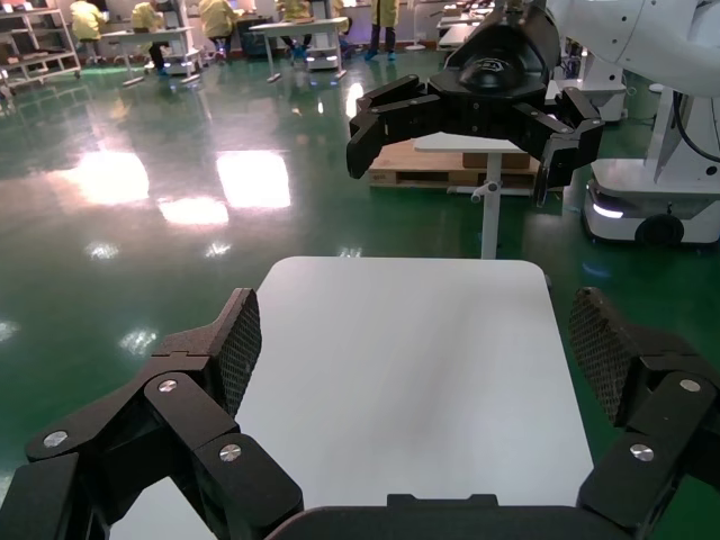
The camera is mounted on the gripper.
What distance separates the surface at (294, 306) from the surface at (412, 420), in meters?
around 0.308 meters
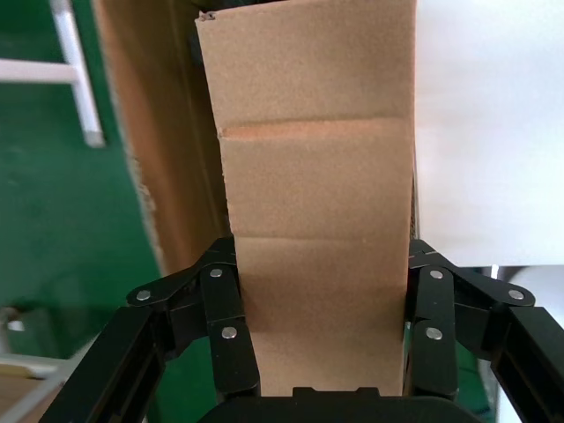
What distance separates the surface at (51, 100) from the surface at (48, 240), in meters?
around 0.598 meters
